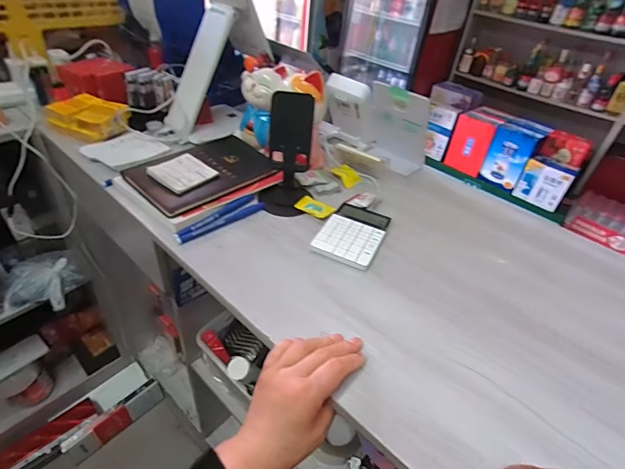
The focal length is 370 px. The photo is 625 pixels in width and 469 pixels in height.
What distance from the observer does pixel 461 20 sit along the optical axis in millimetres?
2120

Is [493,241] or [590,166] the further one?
[590,166]

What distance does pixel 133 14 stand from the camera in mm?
818

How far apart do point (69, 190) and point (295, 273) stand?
1.938 ft

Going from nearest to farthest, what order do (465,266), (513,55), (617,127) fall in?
(465,266)
(617,127)
(513,55)

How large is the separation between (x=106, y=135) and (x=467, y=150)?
198.7 centimetres

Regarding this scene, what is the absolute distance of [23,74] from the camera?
2.256ft

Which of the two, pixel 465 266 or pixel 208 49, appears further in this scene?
pixel 208 49

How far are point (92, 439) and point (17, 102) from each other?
2.939 feet

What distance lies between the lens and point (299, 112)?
1.802 ft

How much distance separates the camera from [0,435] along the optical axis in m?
1.015

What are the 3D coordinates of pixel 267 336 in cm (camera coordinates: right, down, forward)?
(-4.9, 11.1, 40.7)

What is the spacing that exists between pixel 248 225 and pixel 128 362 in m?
0.906

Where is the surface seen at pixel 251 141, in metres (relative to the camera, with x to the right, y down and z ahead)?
(-0.116, -0.175, 0.706)

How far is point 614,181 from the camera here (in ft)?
7.045

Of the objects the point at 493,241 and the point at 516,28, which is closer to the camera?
the point at 493,241

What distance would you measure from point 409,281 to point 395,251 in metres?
0.054

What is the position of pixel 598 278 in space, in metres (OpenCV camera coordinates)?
(0.410, 0.064, 0.535)

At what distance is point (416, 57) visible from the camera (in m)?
2.058

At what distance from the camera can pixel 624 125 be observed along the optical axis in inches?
76.44

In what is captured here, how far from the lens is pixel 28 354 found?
983 millimetres

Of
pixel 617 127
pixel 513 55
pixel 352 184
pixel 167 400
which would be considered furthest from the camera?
pixel 513 55

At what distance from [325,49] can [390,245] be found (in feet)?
7.144
